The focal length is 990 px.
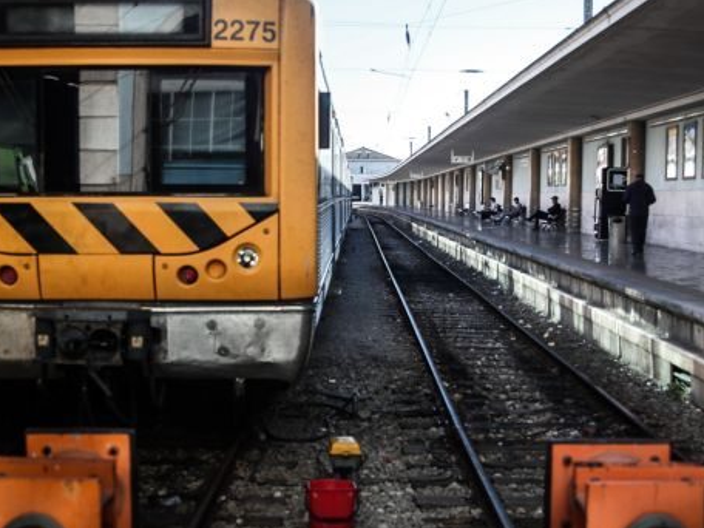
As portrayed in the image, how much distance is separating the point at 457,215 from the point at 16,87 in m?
50.2

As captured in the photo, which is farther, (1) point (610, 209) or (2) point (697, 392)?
(1) point (610, 209)

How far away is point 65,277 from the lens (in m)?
5.93

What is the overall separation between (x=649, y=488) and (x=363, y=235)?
129 feet

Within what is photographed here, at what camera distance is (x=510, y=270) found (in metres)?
19.3

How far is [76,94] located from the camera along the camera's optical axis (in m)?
6.04

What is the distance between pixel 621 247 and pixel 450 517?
60.0 ft

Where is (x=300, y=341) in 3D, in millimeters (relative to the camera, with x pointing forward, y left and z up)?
(6066, 318, -482)

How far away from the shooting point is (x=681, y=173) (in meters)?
22.9

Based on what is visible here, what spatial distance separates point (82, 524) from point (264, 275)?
10.7 ft

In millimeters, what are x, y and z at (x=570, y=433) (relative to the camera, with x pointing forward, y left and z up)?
(7599, -1687, -1307)

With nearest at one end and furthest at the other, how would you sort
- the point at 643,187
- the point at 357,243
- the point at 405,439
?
the point at 405,439 < the point at 643,187 < the point at 357,243

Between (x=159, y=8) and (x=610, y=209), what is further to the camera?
(x=610, y=209)

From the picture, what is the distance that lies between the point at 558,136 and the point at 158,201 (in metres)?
29.1

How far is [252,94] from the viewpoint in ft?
19.7

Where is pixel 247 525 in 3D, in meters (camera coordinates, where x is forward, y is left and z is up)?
(5.33, 0.57, -1.42)

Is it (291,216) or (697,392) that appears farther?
(697,392)

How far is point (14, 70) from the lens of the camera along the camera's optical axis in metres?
5.96

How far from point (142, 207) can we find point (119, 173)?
0.31 m

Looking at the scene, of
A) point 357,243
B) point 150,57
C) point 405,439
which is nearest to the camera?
point 150,57

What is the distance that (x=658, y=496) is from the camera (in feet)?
9.09

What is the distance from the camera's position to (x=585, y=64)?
16736mm

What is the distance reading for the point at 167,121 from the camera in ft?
19.8
